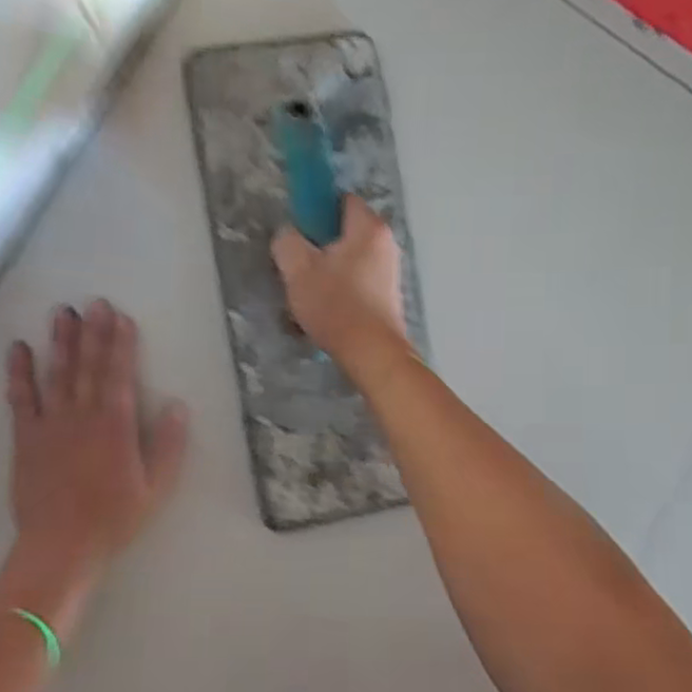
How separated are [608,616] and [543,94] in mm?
407

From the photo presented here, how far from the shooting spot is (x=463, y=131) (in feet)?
1.857

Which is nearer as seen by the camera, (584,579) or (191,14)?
(584,579)

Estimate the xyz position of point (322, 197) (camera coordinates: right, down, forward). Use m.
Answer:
(-0.015, -0.095, 0.452)

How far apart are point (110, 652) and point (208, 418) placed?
17.7 cm

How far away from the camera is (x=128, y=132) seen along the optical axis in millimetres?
522

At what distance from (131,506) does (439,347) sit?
0.899ft

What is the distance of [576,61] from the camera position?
0.554 metres

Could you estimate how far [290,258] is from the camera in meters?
0.438

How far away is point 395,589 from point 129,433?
0.761 ft

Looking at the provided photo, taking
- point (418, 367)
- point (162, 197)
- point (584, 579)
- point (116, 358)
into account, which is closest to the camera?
point (584, 579)

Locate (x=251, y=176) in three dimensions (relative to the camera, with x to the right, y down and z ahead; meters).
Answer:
(-0.067, -0.120, 0.503)

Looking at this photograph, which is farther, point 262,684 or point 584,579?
point 262,684

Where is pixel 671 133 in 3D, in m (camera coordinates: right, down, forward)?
(0.263, -0.172, 0.572)

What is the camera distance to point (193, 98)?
0.501 meters

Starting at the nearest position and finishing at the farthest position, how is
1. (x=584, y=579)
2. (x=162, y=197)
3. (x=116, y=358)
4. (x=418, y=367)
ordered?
1. (x=584, y=579)
2. (x=418, y=367)
3. (x=116, y=358)
4. (x=162, y=197)

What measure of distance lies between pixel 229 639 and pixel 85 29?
1.380 ft

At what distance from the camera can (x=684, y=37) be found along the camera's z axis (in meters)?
0.588

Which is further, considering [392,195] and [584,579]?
[392,195]

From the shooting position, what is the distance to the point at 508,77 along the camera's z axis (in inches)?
21.92

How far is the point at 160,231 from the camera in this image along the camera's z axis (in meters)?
0.551

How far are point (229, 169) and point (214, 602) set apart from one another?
319 mm

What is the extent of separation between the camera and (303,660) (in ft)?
1.733
